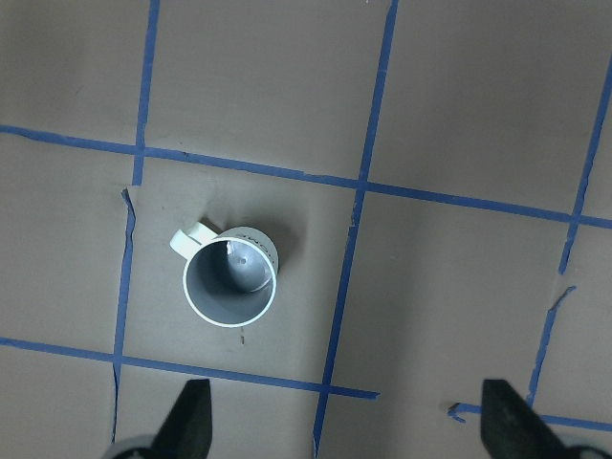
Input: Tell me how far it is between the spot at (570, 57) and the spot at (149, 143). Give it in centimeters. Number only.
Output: 45.2
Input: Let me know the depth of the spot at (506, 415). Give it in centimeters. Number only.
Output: 12.7
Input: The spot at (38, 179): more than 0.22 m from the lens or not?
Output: yes
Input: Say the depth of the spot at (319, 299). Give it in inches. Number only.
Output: 19.6
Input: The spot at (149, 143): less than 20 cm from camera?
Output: no
